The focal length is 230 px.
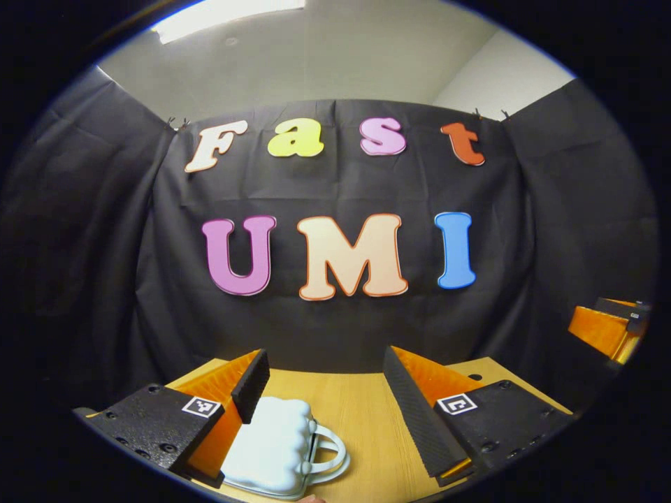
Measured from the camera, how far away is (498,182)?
0.741 m

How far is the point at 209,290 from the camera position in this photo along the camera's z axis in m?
0.767

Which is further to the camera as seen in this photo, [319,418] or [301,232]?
[301,232]

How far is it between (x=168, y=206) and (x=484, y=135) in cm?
154.3

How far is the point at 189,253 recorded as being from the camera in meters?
0.771

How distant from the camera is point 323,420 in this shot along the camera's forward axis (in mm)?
424

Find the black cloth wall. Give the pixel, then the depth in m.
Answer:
[333, 328], 0.721 m

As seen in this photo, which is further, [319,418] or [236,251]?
[236,251]

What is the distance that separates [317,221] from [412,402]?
682 millimetres

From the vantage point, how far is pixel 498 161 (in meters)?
0.762

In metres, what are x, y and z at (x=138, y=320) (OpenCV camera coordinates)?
(-0.873, 0.347, 0.660)

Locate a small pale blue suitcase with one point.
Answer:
[270, 447]

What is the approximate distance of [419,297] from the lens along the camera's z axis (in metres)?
0.708

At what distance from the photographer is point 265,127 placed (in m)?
0.796

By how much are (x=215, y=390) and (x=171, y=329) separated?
3.281 feet

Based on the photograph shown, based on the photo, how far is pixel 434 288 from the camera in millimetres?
705

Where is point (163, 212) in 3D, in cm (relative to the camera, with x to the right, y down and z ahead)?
(-76.5, -20.3, 76.9)

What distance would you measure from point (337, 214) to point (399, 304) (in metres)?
0.397

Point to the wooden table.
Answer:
(368, 426)
